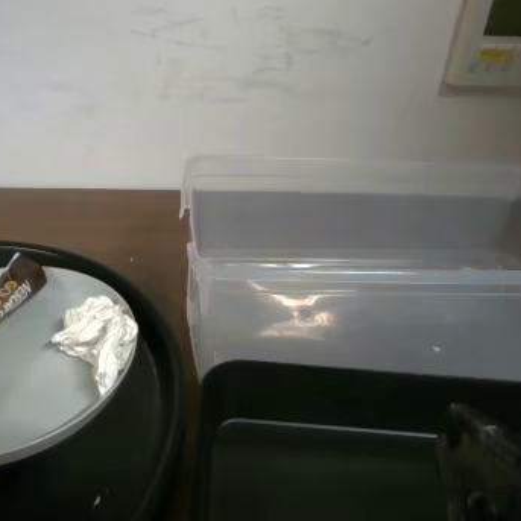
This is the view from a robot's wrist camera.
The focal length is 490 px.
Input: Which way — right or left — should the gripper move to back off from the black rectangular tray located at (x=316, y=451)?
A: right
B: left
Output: B
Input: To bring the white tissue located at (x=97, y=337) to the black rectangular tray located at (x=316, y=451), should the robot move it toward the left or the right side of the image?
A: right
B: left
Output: A
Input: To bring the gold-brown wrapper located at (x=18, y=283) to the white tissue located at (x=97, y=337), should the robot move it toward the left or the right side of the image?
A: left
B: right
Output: B
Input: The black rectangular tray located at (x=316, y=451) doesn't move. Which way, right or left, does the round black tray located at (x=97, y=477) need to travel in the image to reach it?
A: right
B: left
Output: A
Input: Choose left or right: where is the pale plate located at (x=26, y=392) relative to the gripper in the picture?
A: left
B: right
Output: A
